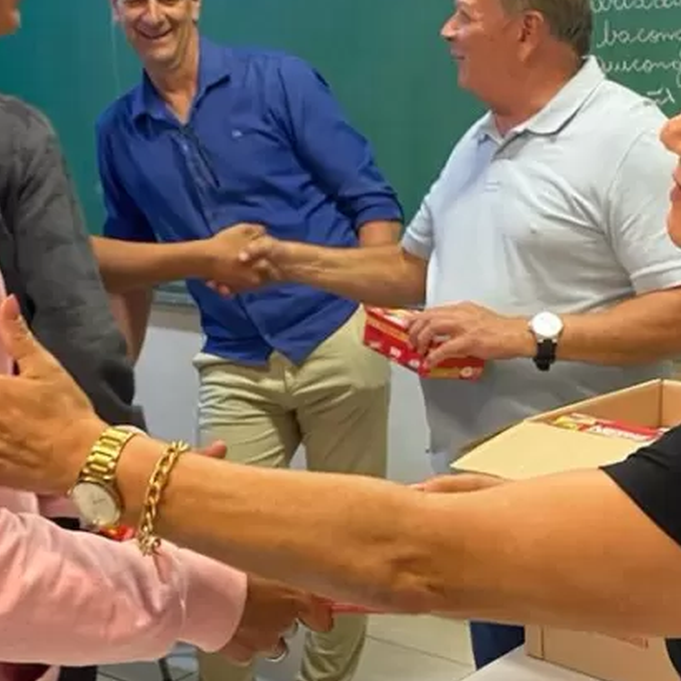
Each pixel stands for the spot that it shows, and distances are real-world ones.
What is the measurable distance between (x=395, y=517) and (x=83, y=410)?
0.84ft

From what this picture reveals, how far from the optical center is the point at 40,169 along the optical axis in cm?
201

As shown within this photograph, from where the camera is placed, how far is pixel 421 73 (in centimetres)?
389

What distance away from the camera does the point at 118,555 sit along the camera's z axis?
3.78 feet

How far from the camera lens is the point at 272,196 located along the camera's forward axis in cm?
322

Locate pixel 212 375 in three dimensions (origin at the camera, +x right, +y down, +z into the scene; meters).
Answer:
(-0.30, 0.08, 3.26)

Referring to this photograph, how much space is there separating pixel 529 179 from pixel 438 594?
1.53m

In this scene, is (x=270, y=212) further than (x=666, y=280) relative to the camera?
Yes

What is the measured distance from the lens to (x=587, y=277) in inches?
95.9

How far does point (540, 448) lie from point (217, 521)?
845 mm

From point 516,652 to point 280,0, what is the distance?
2678mm

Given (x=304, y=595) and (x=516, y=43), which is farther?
(x=516, y=43)

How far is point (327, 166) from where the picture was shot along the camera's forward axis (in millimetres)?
3239

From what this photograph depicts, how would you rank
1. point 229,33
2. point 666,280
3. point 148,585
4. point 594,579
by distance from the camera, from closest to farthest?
point 594,579 < point 148,585 < point 666,280 < point 229,33

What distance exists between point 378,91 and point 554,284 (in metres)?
1.67

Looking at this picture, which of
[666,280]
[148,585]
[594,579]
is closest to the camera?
[594,579]

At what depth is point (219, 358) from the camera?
10.7 ft

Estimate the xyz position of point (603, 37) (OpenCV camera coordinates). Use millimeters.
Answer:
(667, -769, 3594)

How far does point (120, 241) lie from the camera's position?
3.21 metres

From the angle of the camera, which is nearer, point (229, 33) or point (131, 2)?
point (131, 2)

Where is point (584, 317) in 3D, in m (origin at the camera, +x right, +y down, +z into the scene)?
(0.41, -0.04, 2.38)

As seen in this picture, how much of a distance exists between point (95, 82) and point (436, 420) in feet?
7.91

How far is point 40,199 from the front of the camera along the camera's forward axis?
79.2 inches
